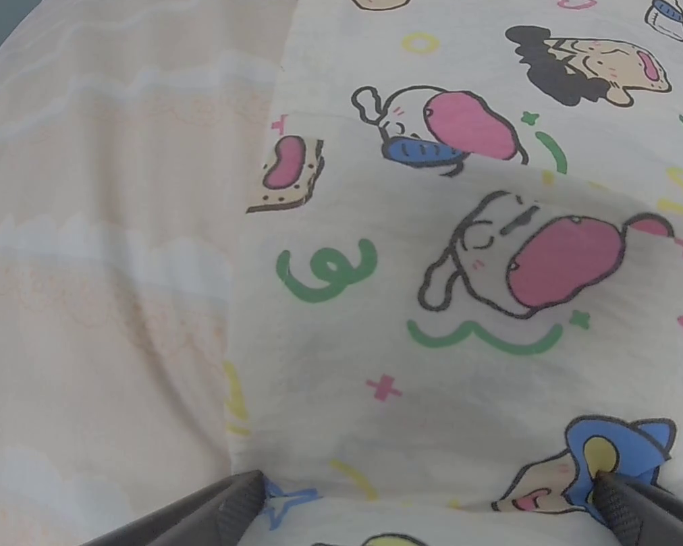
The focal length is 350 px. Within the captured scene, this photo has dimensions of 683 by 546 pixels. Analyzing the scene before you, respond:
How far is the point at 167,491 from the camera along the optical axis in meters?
0.078

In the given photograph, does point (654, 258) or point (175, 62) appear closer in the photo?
point (654, 258)

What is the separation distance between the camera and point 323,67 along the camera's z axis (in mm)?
114

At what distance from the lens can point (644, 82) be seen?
89 millimetres

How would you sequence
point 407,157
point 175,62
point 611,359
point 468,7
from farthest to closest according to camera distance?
1. point 175,62
2. point 468,7
3. point 407,157
4. point 611,359

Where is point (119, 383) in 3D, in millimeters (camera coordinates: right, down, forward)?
(-64, 29, 92)

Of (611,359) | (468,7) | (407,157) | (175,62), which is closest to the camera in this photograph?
(611,359)

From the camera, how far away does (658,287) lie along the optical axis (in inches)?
2.56

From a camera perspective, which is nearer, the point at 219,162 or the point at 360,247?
the point at 360,247

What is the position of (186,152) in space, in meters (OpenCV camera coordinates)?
(-0.054, -0.041, 0.117)

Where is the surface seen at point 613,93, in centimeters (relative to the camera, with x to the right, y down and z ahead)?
(8.7, -6.4, 8.9)

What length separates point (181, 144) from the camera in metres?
0.120

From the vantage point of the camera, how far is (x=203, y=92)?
12.9 centimetres

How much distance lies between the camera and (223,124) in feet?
0.387

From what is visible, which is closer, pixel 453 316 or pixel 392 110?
pixel 453 316

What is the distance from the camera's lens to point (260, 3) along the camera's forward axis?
0.488ft

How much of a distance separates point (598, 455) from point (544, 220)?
0.063 m

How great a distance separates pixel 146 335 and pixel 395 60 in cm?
11.3

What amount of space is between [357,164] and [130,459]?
0.328ft

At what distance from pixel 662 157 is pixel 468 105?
63 millimetres

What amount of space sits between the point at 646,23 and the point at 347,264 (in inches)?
6.91

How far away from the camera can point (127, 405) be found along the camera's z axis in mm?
89

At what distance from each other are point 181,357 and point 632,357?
115 mm
